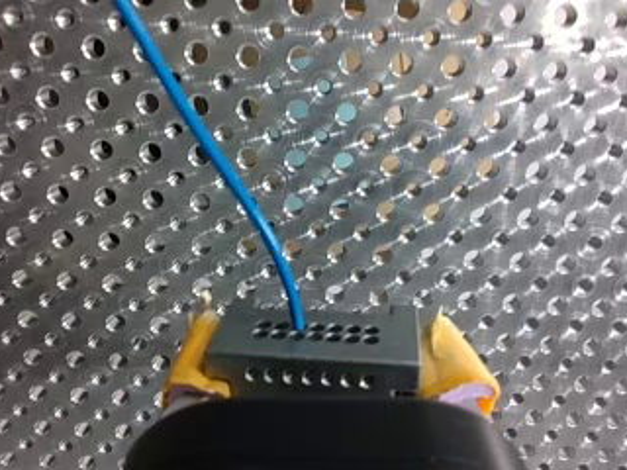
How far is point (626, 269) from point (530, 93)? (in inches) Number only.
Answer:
3.6
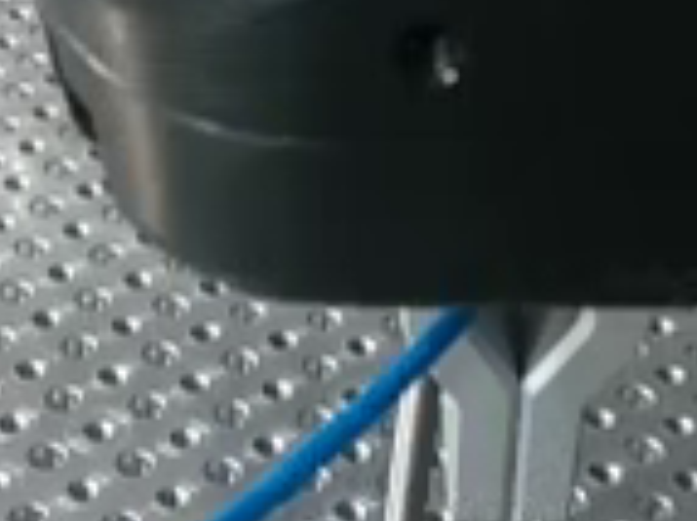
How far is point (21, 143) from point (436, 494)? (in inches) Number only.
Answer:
7.1
